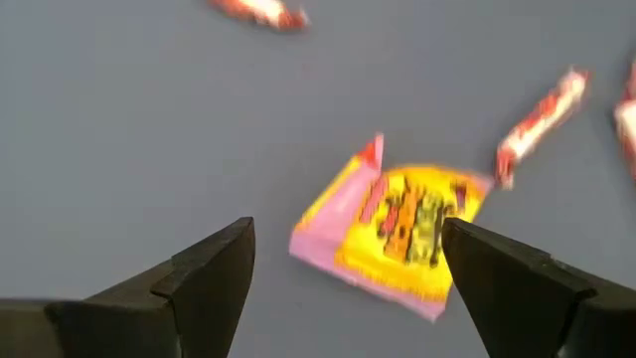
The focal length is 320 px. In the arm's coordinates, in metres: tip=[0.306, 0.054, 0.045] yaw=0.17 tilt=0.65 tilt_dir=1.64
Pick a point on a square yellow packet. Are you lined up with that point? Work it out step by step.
Square yellow packet: at (393, 237)
Where the gripper would land, going straight down: (338, 247)
Error right in the image ≈ 0.024 m
Error up in the image ≈ 0.004 m
Image right, in the arm's axes = (cos(yaw), sin(yaw)) = (cos(0.17), sin(0.17)) = (0.986, 0.169)
Image up, in the arm's axes = (-sin(yaw), cos(yaw)) = (-0.169, 0.986)
Move = error right * image right + error up * image up = 0.024 * (0.986, 0.169) + 0.004 * (-0.169, 0.986) = (0.023, 0.008) m
Goal = tip + move = (0.306, 0.054) + (0.023, 0.008) = (0.329, 0.062) m
Length of the move = sqrt(0.023^2 + 0.008^2) = 0.024 m
Lined up (within 0.02 m)? 0.024 >= 0.02, so no
